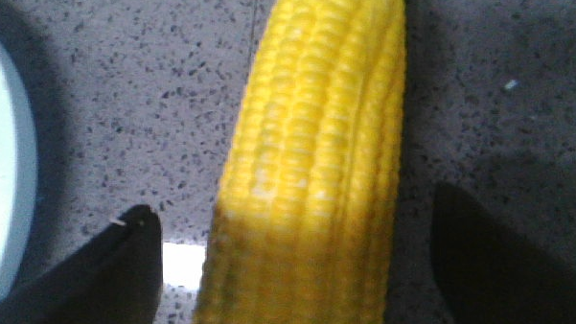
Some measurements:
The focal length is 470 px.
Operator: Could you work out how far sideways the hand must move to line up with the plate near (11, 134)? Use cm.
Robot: Left 10.4 centimeters
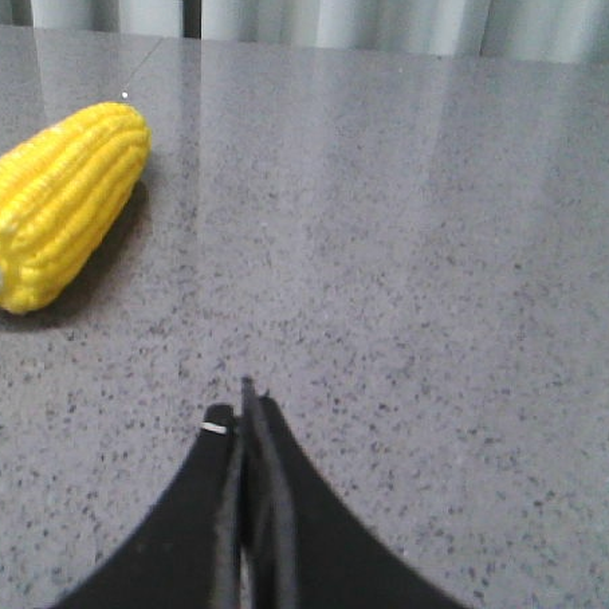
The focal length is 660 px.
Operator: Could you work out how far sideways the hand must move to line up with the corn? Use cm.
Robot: Left 7.6 centimeters
